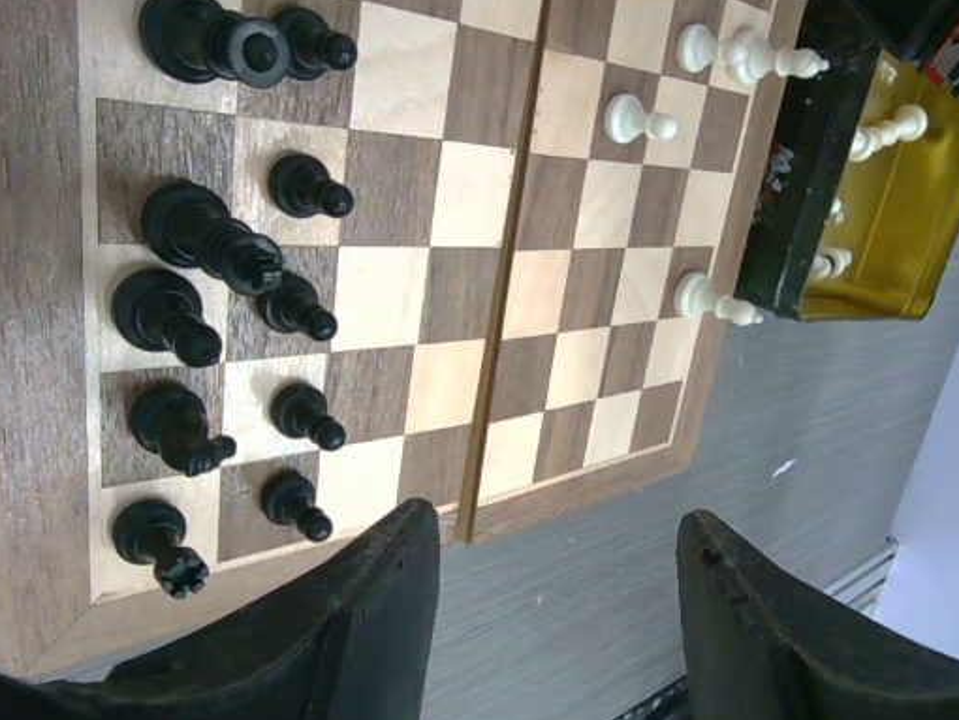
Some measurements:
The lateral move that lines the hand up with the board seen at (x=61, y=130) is 10 cm to the left.
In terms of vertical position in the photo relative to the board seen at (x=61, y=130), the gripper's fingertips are further down.
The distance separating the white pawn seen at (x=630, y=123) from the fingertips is 17 cm.
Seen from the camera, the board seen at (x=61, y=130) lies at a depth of 16 cm.
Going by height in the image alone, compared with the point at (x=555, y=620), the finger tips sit higher.
